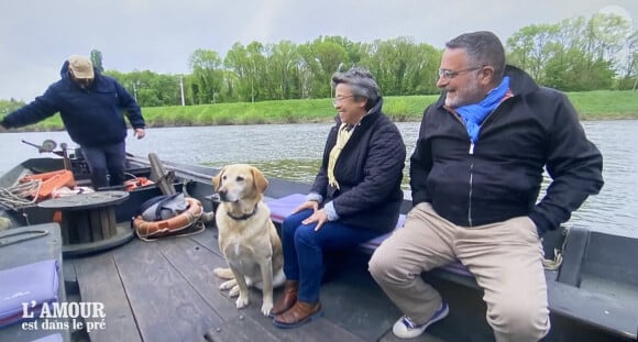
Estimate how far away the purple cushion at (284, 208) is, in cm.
245.3
